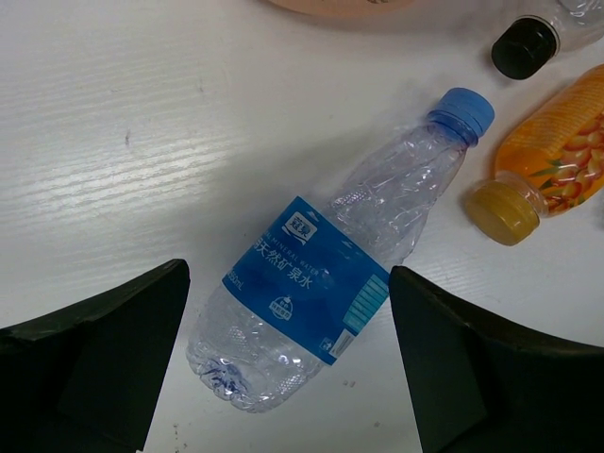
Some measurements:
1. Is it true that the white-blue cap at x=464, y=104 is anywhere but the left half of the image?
yes
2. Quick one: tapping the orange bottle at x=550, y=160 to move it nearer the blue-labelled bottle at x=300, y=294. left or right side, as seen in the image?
right
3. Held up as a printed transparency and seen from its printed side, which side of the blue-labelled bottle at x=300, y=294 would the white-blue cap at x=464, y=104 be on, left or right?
right
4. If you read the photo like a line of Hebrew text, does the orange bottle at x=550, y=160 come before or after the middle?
before
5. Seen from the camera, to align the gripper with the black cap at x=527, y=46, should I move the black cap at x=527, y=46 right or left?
left
